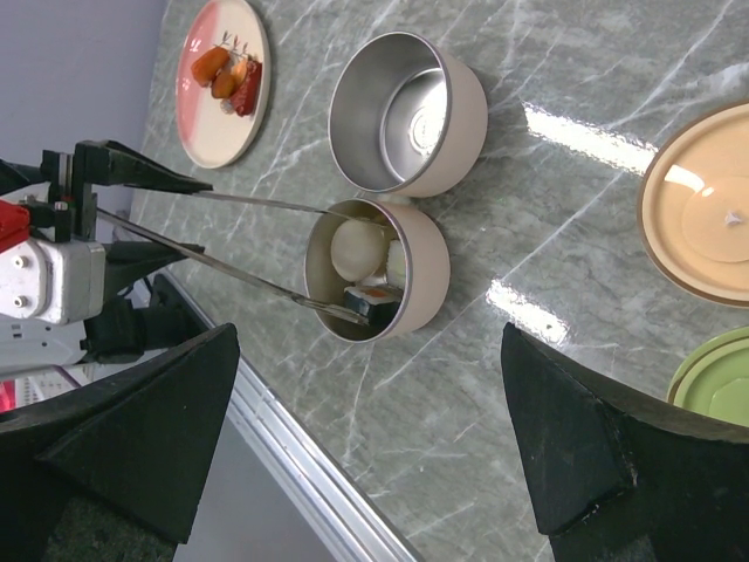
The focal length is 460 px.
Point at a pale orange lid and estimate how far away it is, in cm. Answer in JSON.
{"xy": [693, 210], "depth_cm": 26.2}
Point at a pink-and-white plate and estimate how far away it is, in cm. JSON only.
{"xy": [214, 137], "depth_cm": 59.6}
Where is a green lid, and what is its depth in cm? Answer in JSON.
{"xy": [710, 381], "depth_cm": 26.0}
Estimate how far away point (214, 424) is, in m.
0.130
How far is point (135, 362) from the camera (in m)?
0.614
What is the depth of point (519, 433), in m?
0.129
